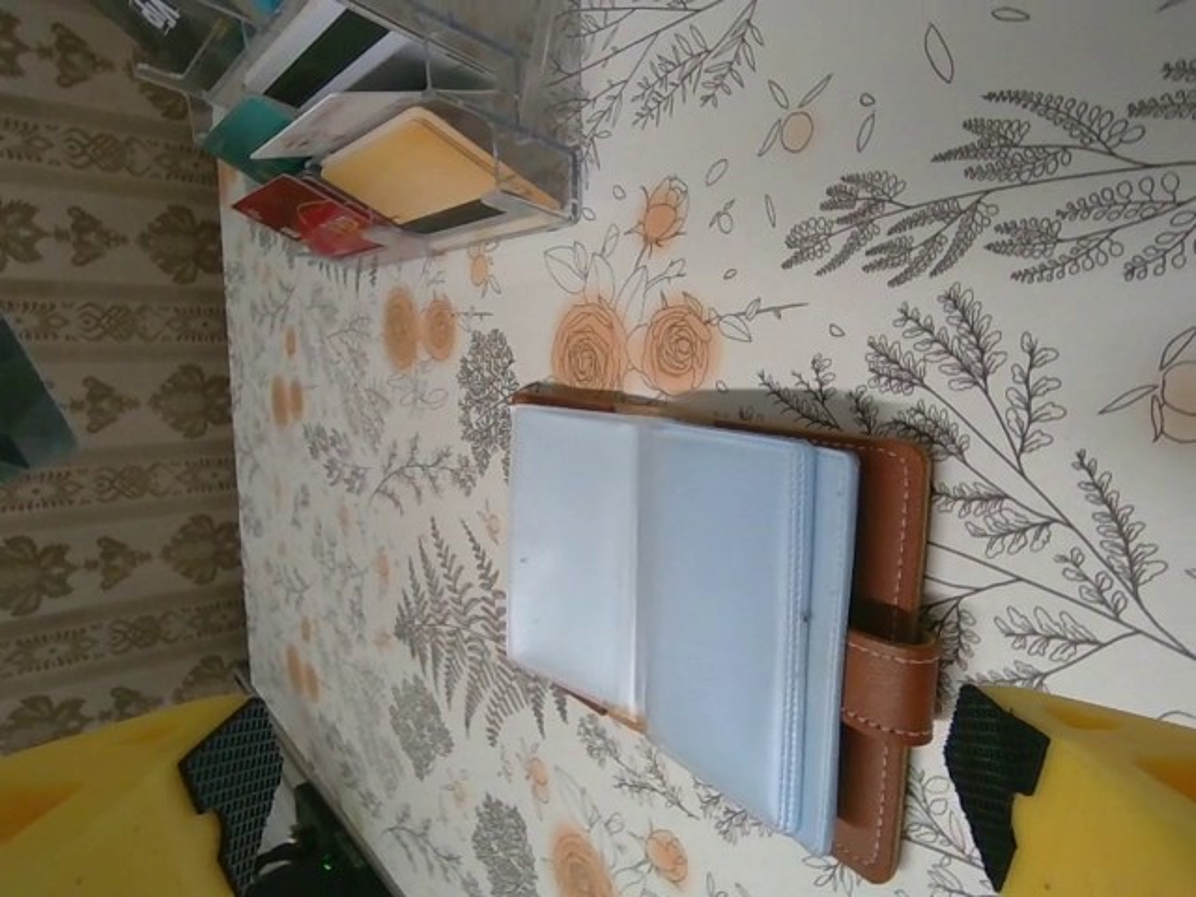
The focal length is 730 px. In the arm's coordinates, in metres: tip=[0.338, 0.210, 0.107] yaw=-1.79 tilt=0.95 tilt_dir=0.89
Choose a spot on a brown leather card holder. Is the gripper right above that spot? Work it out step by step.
Brown leather card holder: pixel (890, 671)
Going straight down, the gripper lands at: (961, 595)
Offset right in the picture ≈ -0.009 m
Offset up in the picture ≈ -0.015 m
Picture right, in the arm's axes = (cos(yaw), sin(yaw)) = (cos(-1.79), sin(-1.79)) = (-0.217, -0.976)
Picture up, in the arm's axes = (-sin(yaw), cos(yaw)) = (0.976, -0.217)
Move = offset right * picture right + offset up * picture up = -0.009 * (-0.217, -0.976) + (-0.015) * (0.976, -0.217) = (-0.013, 0.012) m
Goal = tip + move = (0.338, 0.210) + (-0.013, 0.012) = (0.325, 0.222) m
Length of the move = sqrt((-0.013)^2 + 0.012^2) = 0.018 m
Lined up (within 0.02 m)? 0.018 < 0.02, so yes
